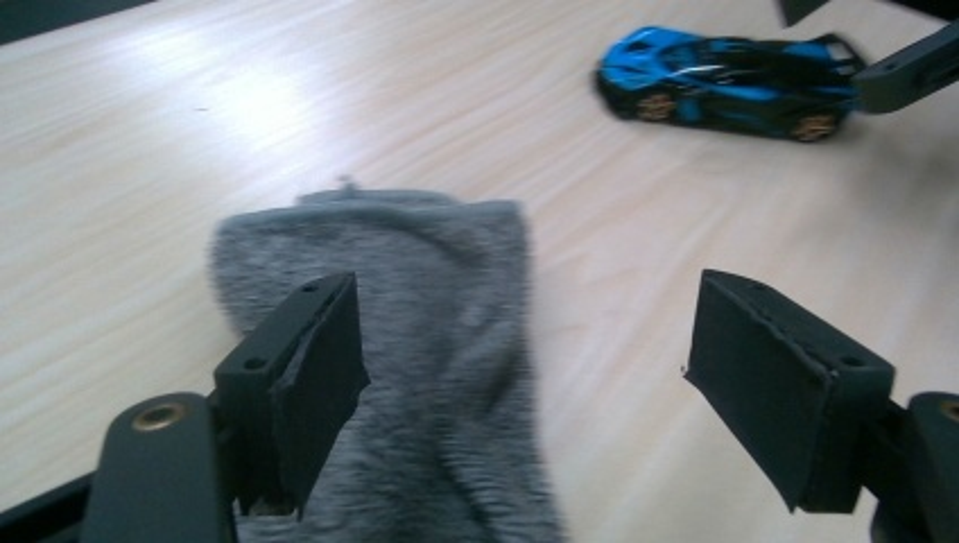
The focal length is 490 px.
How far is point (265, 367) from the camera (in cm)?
6.7
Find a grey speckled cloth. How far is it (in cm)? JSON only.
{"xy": [430, 478], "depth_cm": 14.8}
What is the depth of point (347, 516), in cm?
13.0
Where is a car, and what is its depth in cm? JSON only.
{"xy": [767, 87], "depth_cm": 26.9}
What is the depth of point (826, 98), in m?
0.264
